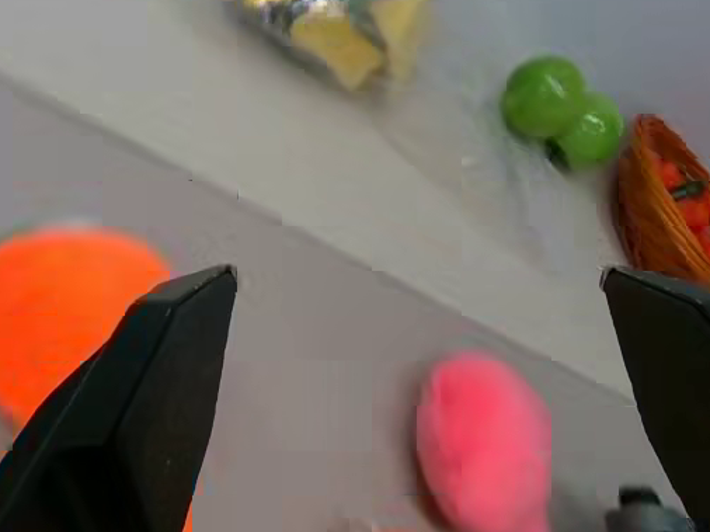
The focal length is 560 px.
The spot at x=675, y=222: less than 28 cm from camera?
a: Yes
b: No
b: No
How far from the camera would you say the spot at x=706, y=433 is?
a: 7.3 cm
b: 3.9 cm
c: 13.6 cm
a: 7.3 cm
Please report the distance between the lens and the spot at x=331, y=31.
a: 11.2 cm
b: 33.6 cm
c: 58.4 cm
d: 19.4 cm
b: 33.6 cm
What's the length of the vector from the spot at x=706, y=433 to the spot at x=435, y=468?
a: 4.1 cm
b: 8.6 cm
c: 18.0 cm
c: 18.0 cm
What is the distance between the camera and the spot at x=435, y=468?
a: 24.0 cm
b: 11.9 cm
a: 24.0 cm
